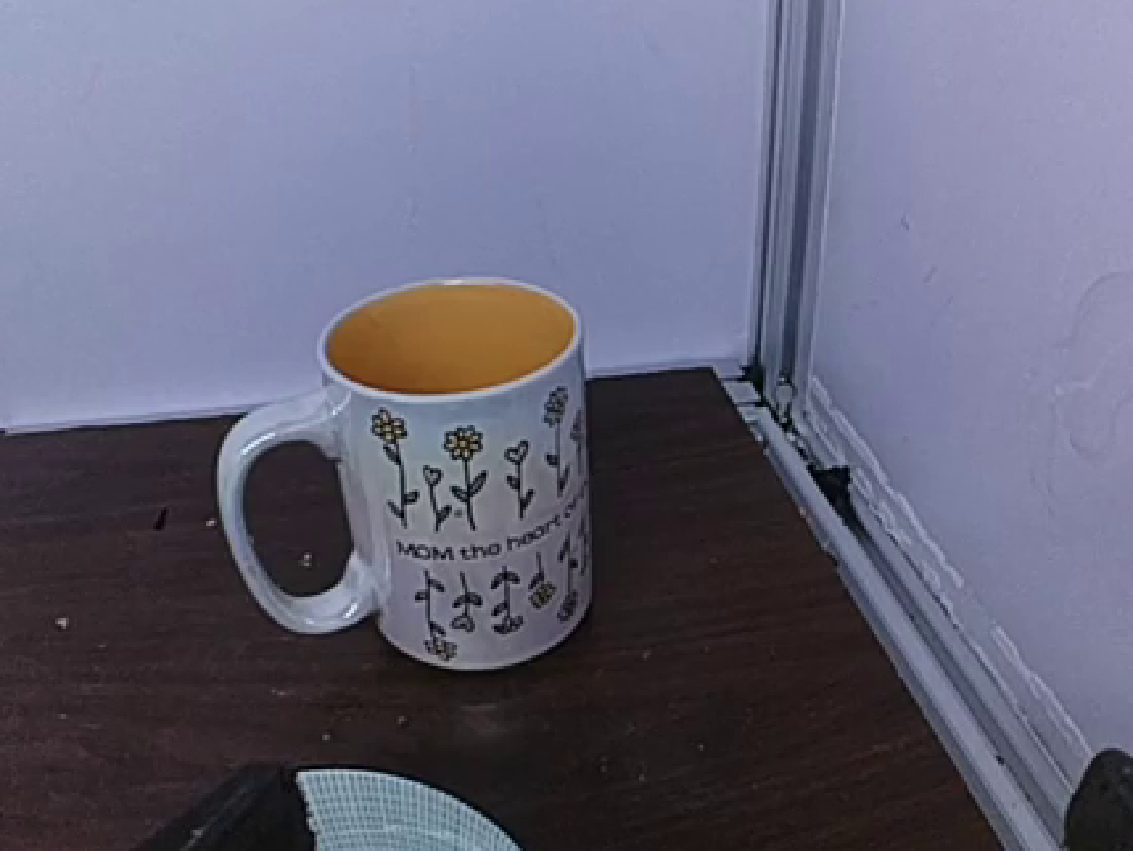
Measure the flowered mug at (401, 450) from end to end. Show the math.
Physical span: about 12.8 cm
Edge pixels: (395, 291), (409, 653)
Span in the image = sqrt((409 - 395)^2 + (653 - 291)^2) = 362 px
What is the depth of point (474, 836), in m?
0.188
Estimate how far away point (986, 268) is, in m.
0.356
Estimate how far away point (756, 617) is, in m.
0.336
